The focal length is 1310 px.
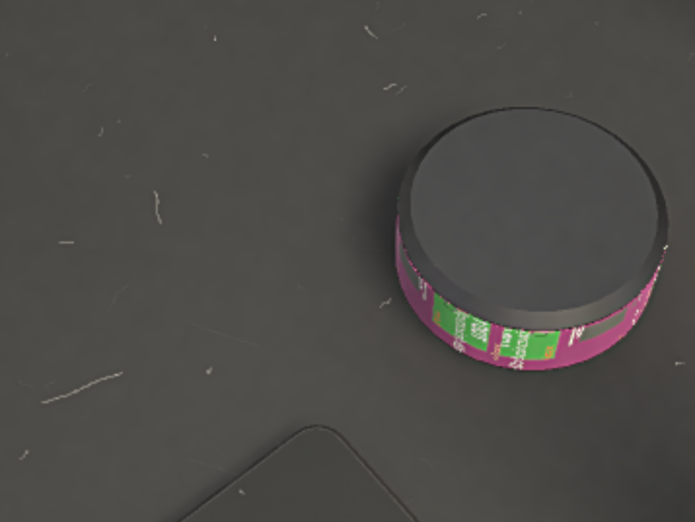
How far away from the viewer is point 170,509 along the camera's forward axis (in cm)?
39.9

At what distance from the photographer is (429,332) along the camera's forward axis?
430 mm

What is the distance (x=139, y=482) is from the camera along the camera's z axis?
1.324 ft

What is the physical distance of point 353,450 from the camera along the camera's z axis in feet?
1.313

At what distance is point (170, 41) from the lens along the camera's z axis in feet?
1.633
